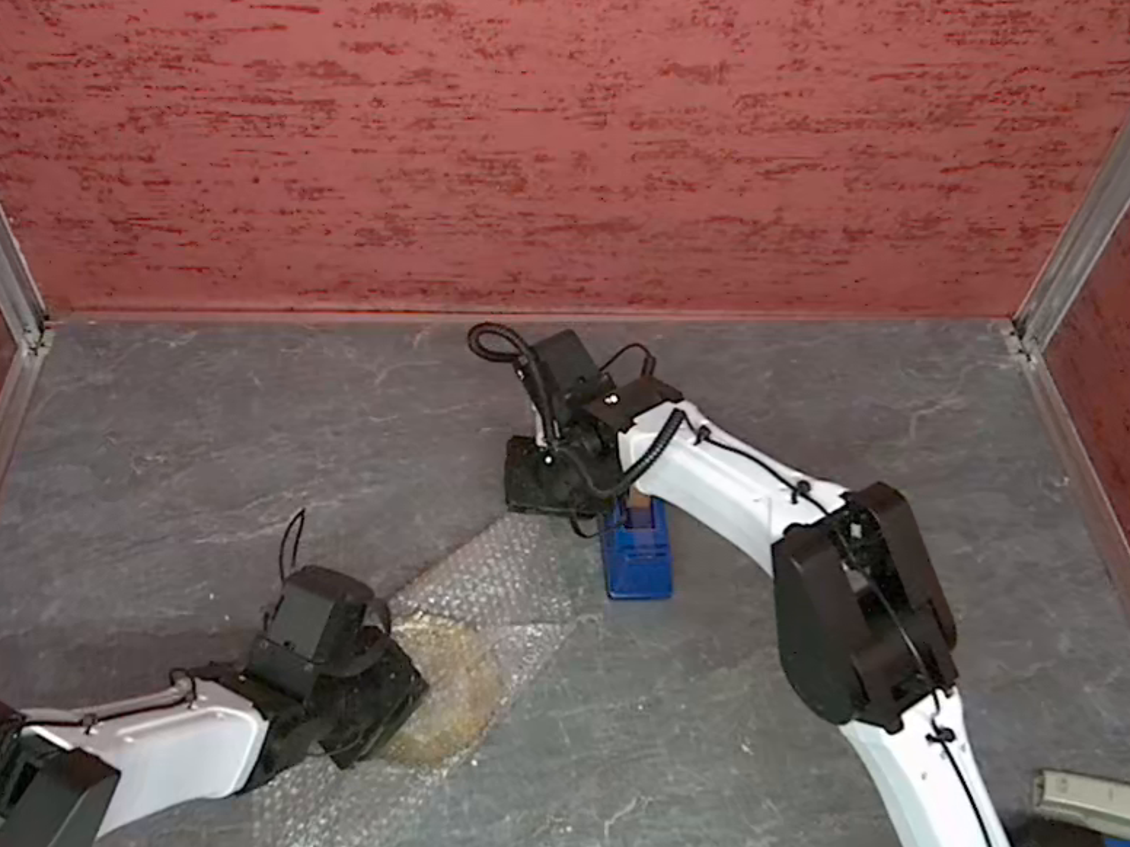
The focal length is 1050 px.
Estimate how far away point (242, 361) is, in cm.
120.3
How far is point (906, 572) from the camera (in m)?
0.646
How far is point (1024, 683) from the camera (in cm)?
95.2
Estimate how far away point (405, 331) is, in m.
1.240
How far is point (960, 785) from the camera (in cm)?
64.9
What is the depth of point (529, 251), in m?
1.186
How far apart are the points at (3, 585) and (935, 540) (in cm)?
91.6
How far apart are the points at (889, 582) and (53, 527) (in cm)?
78.7
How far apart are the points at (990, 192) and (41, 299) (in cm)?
108.2
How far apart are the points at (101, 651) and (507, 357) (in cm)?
46.6
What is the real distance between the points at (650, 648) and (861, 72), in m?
0.585
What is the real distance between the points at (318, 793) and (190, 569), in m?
0.264
